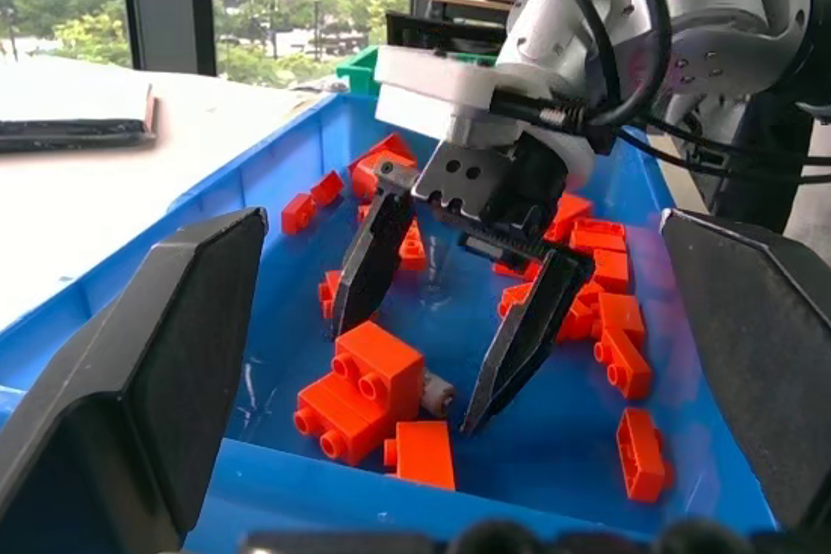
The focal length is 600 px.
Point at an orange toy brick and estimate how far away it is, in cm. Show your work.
Pixel: (419, 455)
Opposite edges: (384, 455), (451, 455)
Span in the image = 451 − 384 = 67 px
Real span ≈ 2.3 cm
Depth = focal length × real span ÷ span in the image = 600 × 2.3 ÷ 67 = 20.6 cm
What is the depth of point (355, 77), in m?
0.493
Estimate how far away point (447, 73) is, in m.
0.216
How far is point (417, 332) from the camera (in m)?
0.287
